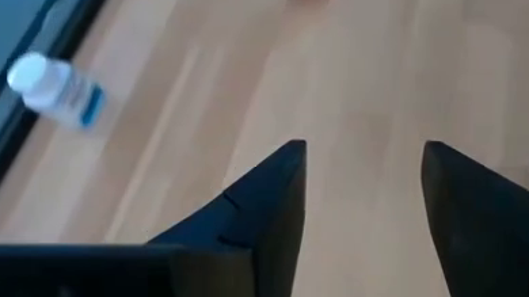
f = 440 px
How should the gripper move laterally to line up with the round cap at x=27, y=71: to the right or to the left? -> left
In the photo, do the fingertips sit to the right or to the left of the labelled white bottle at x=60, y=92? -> right
